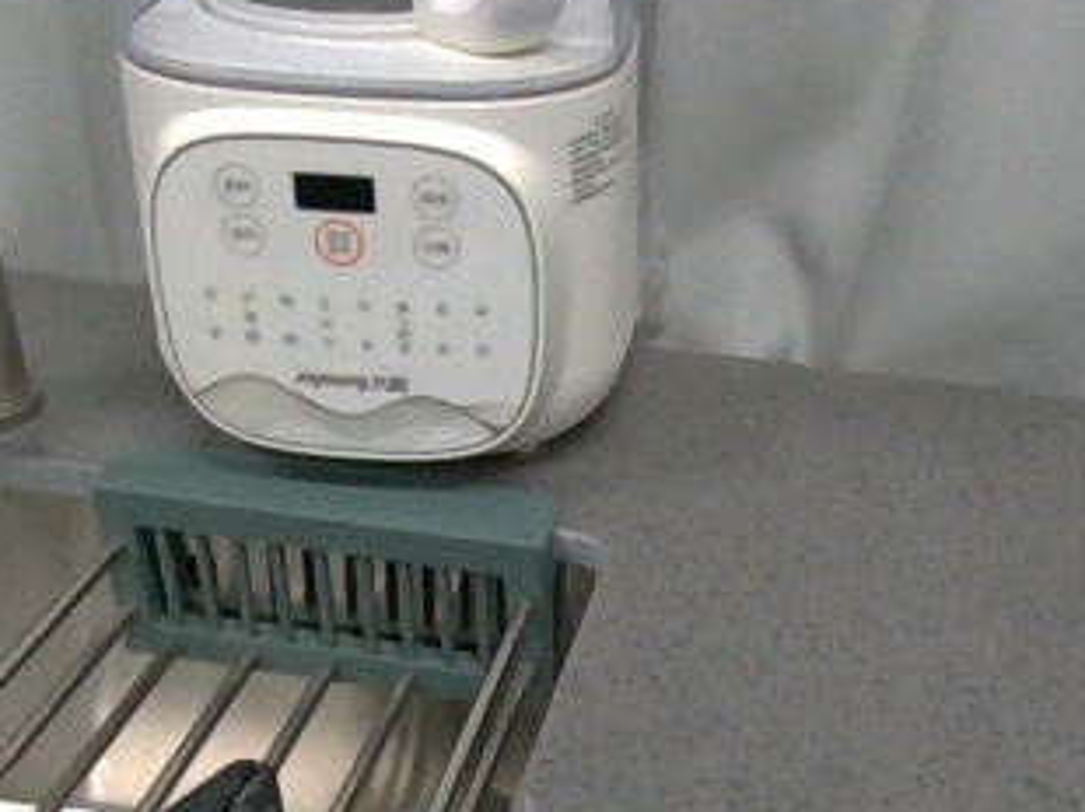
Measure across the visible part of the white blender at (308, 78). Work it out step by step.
True size ≈ 19.1 cm
Opposite edges: (124, 78), (635, 78)
Size in the image = 635 - 124 = 511 px
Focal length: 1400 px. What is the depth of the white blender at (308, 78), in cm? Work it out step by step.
Distance = focal length * true size / size in the image = 1400 * 19.1 / 511 = 52.3 cm
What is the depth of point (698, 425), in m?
0.65
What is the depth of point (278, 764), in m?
0.54
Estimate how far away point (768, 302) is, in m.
0.73
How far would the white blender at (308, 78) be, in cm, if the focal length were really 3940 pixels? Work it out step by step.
Distance = focal length * true size / size in the image = 3940 * 19.1 / 511 = 147.3 cm
